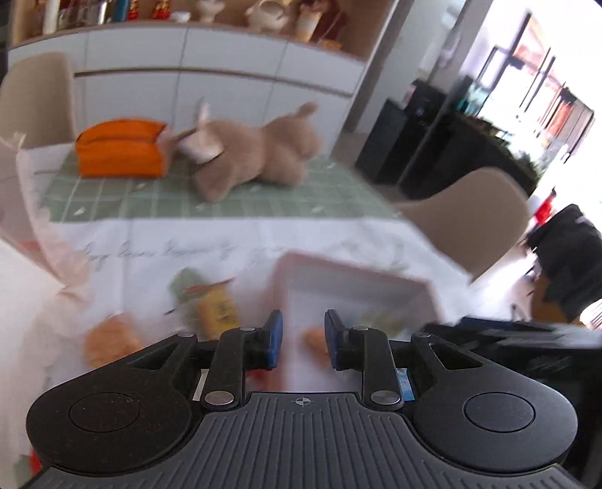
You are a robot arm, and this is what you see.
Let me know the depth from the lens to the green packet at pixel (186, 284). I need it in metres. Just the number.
0.290
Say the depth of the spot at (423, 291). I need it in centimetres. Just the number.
33.4
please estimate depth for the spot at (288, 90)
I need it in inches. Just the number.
43.6
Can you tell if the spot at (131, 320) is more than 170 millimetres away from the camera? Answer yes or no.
yes
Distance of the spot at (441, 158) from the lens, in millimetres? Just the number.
2155
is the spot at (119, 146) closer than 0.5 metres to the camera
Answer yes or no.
yes
